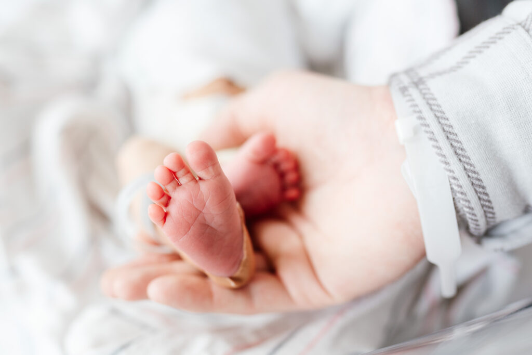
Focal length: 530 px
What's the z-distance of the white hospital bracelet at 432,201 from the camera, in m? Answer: 0.202 m
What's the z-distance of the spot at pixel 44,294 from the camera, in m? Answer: 0.269 m
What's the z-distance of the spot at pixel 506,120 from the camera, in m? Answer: 0.191 m
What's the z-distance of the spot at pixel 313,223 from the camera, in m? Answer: 0.249 m
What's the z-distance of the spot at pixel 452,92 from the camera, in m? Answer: 0.200 m
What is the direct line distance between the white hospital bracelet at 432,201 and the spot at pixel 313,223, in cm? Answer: 6.3 cm
